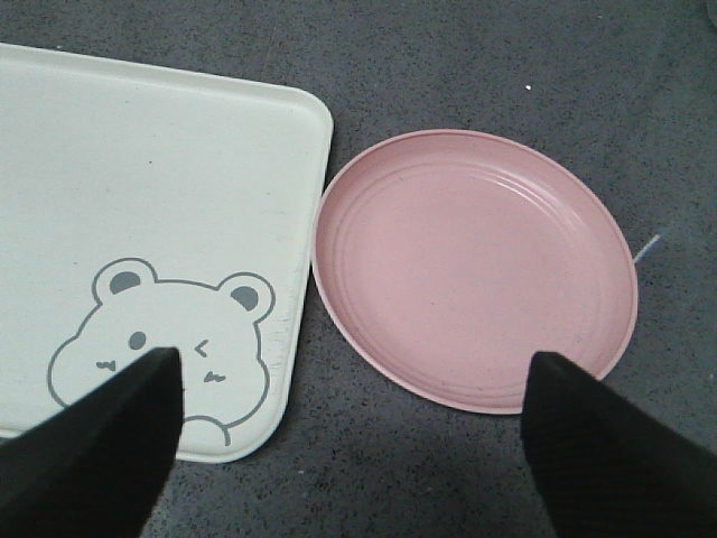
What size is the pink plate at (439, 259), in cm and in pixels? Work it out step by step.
True size ~ 19.5 cm
Edges: (317, 219), (633, 324)
Apparent size = sqrt((633 - 317)**2 + (324 - 219)**2) = 333 px
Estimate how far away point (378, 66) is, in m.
0.463
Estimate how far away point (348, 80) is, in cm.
45.0
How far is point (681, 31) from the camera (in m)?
0.540
